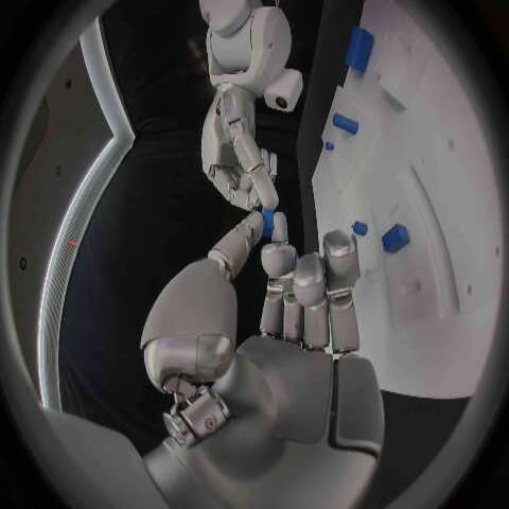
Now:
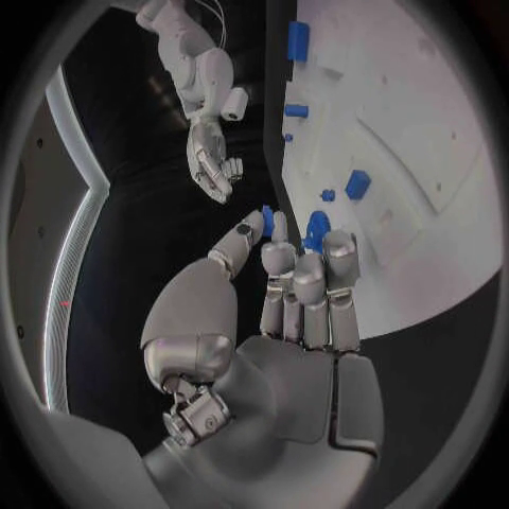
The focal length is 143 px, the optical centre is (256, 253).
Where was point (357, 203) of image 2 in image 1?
[390, 255]
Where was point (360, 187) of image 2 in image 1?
[397, 242]
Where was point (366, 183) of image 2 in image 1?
[404, 242]
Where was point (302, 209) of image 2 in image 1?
[327, 226]
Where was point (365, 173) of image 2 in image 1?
[406, 231]
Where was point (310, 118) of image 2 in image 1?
[357, 136]
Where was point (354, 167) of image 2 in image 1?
[396, 218]
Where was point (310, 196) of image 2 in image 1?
[339, 218]
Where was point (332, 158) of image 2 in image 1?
[373, 192]
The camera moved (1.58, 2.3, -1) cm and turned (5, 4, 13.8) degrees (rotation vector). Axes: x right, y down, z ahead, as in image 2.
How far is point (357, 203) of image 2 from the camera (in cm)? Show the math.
In image 1: (390, 255)
Lens distortion: too large to triangulate
Depth by eye ~ 12.7 cm
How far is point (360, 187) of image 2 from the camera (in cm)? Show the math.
In image 1: (397, 242)
Lens distortion: too large to triangulate
Depth by eye ~ 10.9 cm
